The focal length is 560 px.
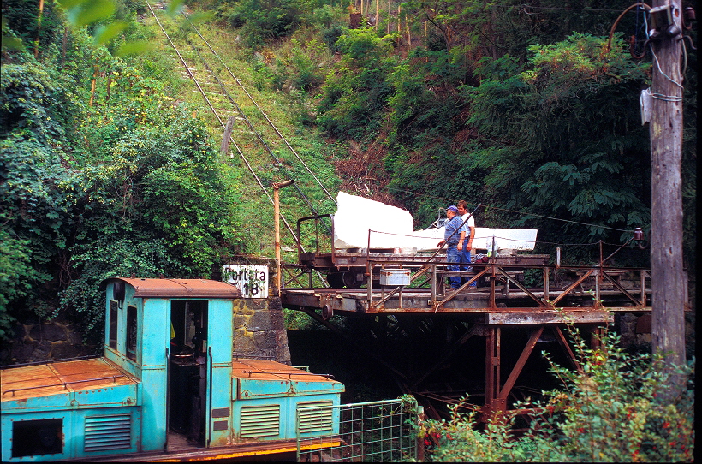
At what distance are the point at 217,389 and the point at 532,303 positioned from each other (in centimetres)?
733

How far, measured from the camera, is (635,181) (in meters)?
13.9

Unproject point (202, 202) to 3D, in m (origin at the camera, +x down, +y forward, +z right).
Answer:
(-0.61, 11.52, -3.08)

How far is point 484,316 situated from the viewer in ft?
32.2

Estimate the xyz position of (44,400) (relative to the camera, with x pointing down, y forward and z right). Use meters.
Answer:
(1.89, 6.24, -3.43)

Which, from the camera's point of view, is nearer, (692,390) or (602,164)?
(692,390)

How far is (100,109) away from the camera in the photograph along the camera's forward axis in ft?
46.1

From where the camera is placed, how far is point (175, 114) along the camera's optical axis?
12703mm

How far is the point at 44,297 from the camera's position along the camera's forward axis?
33.7ft

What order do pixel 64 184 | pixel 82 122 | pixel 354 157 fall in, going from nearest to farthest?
pixel 64 184 → pixel 82 122 → pixel 354 157

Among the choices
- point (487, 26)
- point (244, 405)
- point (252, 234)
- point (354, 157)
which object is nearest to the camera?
point (244, 405)

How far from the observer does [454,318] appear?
11.4 m

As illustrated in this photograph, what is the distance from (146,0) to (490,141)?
13.7 m

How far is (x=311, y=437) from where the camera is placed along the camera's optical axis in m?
7.64

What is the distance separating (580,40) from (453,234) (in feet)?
18.5

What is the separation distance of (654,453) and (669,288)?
104 inches

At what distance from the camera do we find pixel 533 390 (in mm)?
12219

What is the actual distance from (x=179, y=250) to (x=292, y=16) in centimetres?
2502

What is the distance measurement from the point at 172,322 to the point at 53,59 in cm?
761

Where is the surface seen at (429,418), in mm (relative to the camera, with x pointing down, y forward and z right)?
(3919, 11711, 1649)

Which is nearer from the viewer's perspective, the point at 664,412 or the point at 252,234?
the point at 664,412

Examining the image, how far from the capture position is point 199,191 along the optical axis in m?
11.4

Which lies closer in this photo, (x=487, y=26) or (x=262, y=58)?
(x=487, y=26)
